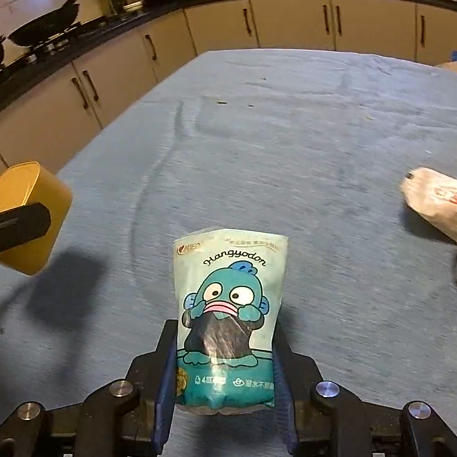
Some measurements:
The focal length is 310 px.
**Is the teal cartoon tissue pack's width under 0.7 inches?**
Nope

